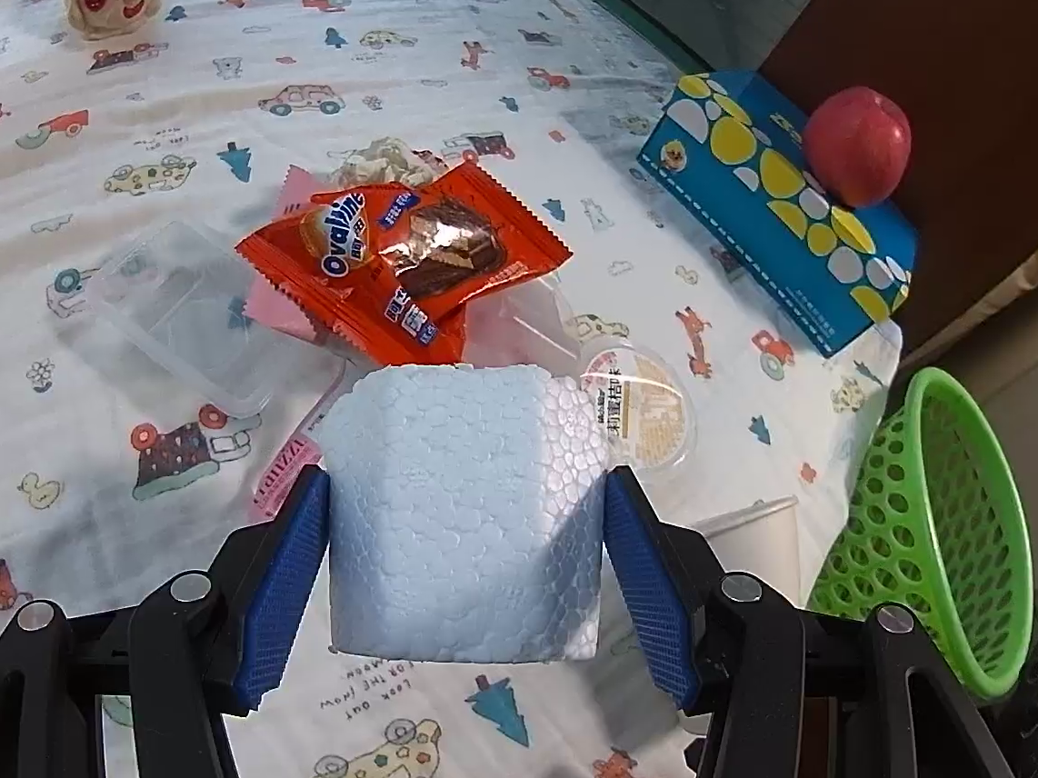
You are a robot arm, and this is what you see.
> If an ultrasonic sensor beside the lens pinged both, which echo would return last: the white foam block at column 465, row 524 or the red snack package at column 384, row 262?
the red snack package
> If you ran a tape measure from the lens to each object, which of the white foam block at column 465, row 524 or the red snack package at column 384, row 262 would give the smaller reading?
the white foam block
